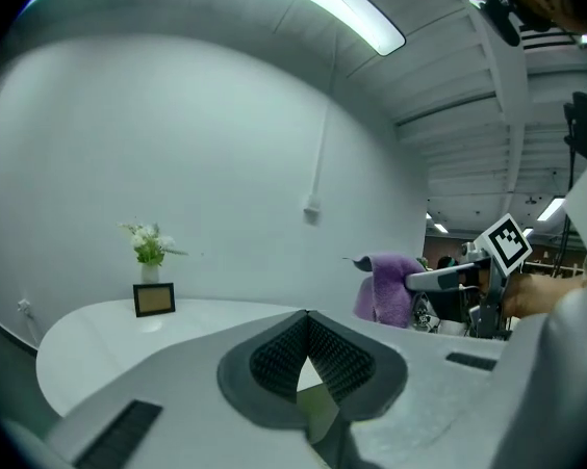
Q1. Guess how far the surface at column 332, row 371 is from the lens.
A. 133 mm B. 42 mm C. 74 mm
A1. C. 74 mm

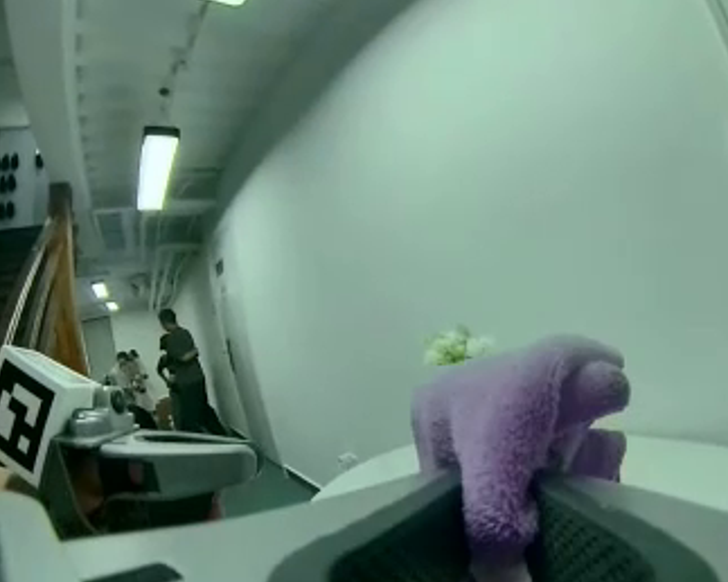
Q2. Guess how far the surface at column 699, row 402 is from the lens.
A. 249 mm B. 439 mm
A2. B. 439 mm

